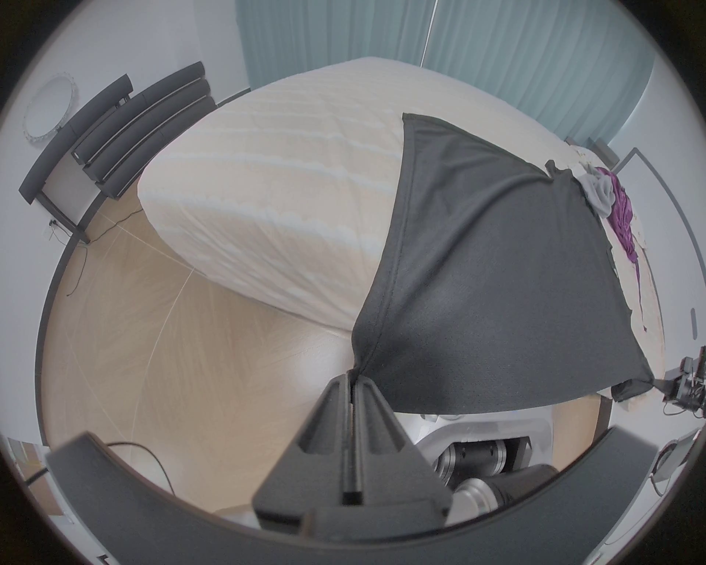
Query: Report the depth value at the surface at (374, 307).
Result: 5.6 inches
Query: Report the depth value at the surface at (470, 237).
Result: 6.8 inches
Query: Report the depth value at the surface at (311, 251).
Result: 8.0 inches
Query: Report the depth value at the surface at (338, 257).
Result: 7.8 inches
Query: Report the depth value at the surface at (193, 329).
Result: 20.0 inches
